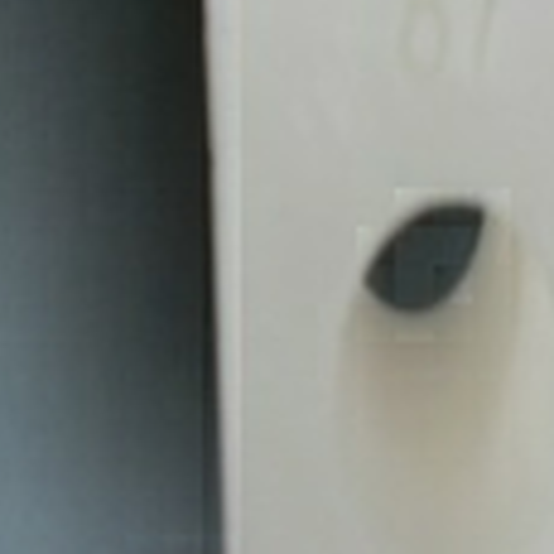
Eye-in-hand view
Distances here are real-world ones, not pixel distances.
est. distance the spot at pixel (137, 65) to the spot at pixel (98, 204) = 0.015 m
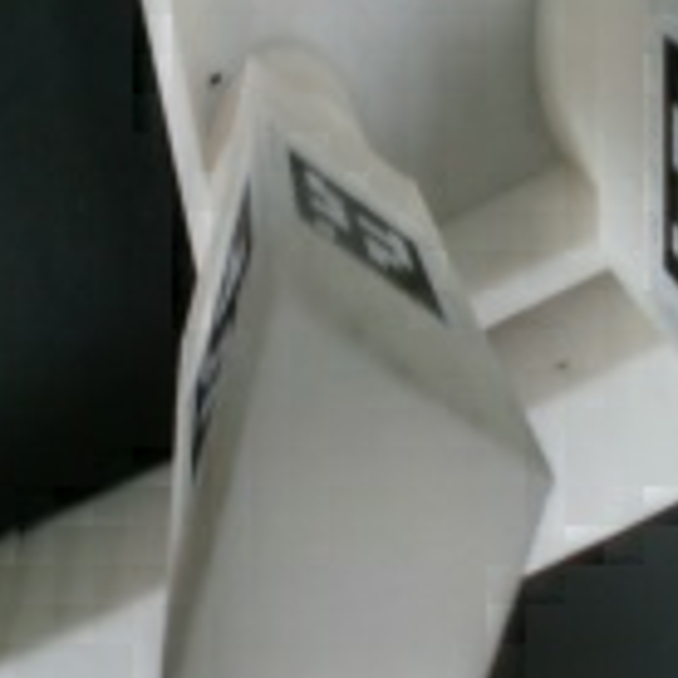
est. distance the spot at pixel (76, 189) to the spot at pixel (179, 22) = 0.028 m
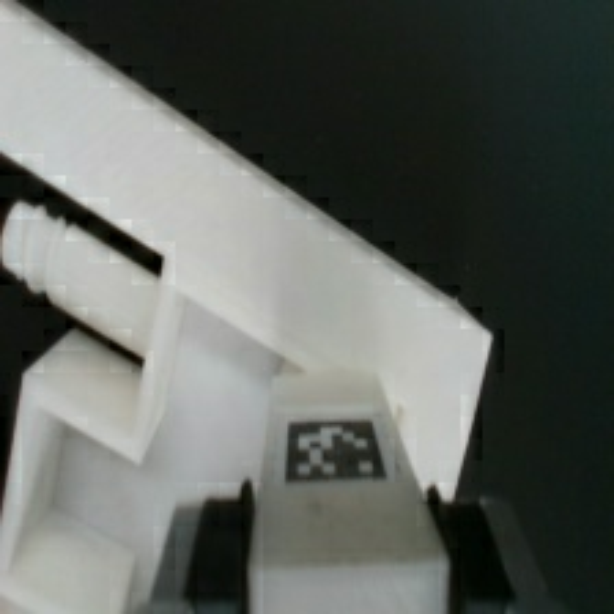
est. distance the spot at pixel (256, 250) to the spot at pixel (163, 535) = 0.076 m
